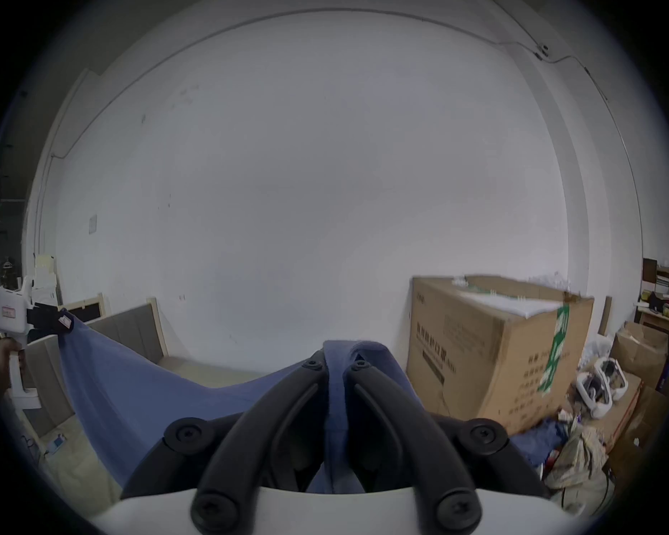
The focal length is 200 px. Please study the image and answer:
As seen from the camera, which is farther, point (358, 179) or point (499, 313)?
point (358, 179)

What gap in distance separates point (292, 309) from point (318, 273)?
0.712ft

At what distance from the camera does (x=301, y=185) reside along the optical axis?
89.8 centimetres

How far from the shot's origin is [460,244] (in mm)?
895

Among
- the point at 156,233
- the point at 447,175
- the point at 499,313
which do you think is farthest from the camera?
the point at 156,233

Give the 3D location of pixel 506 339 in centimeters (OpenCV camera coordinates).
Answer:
(35.6, 14.9, 30.7)

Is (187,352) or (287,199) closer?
(287,199)

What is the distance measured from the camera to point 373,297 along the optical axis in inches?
36.80

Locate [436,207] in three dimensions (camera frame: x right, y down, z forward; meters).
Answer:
(0.494, -0.290, 0.883)

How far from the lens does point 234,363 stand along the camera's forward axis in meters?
0.99

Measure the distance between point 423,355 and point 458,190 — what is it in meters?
0.81

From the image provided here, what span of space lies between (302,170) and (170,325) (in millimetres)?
1222

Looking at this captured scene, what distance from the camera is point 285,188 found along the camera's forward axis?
90.1 centimetres

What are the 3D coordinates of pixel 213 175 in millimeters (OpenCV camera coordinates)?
(-648, -496, 905)

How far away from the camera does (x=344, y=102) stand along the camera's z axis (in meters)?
0.85

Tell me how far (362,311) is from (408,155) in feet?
2.61

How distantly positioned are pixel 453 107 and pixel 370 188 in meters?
0.79

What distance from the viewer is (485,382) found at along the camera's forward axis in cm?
33.2

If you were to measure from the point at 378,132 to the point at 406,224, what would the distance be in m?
0.49

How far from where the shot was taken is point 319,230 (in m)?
0.91

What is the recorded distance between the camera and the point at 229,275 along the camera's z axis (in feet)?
3.12

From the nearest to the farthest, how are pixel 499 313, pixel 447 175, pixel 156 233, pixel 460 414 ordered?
pixel 499 313 < pixel 460 414 < pixel 447 175 < pixel 156 233

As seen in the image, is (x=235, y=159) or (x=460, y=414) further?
(x=235, y=159)
